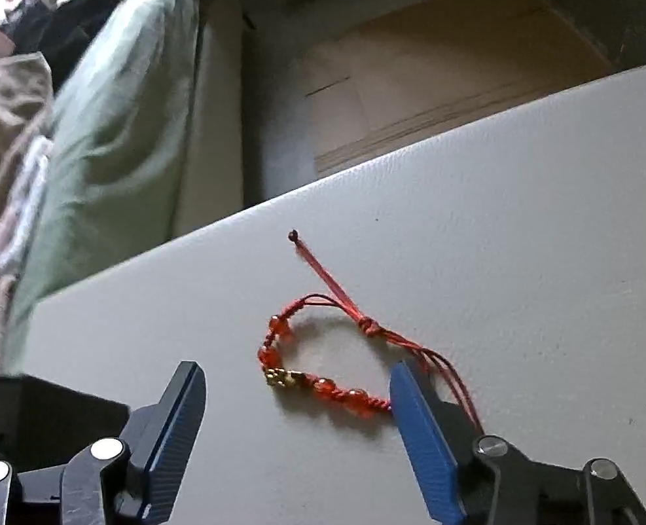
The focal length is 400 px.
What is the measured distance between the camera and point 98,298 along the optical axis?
21.4cm

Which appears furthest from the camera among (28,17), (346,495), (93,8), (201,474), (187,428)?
(28,17)

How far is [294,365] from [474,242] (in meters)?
0.077

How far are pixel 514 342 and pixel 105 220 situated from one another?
39.5 cm

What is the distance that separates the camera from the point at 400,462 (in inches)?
4.40

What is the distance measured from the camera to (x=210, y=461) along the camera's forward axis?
0.454ft

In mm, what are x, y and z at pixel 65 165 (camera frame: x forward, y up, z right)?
(377, 111, -287)

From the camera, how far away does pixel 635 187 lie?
0.357 ft

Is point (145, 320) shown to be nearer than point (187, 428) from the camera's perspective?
No

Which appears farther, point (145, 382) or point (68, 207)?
point (68, 207)

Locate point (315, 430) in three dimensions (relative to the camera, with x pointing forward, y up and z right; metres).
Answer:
(0.128, -0.057, -0.002)

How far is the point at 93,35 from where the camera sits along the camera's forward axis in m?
0.652

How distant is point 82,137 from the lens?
0.397m

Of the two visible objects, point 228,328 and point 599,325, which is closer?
point 599,325

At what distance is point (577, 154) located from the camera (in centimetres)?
12.5

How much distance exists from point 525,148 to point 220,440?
0.531 feet

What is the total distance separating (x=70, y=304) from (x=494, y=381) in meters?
0.247

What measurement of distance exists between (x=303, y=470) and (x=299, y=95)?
3.154 feet

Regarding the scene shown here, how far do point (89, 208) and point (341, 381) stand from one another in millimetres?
348

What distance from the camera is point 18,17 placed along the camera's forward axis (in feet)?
3.588

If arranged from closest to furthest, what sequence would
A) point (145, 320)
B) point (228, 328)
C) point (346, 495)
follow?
point (346, 495)
point (228, 328)
point (145, 320)

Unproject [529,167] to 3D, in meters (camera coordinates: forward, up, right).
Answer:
(0.133, 0.035, 0.077)

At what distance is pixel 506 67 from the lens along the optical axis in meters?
0.708
